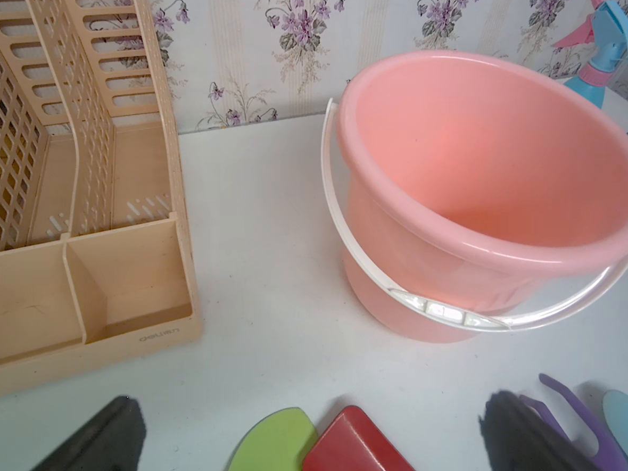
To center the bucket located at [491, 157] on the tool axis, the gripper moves 175 millimetres to the right and 31 millimetres down.
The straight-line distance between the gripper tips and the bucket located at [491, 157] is 328 millimetres.
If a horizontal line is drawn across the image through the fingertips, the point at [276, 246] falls above it.
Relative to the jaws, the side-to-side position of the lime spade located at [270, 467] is 34 millimetres to the left.
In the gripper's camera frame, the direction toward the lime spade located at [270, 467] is down.
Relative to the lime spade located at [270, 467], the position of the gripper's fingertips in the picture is higher.
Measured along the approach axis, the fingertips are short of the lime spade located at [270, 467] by 95 millimetres.
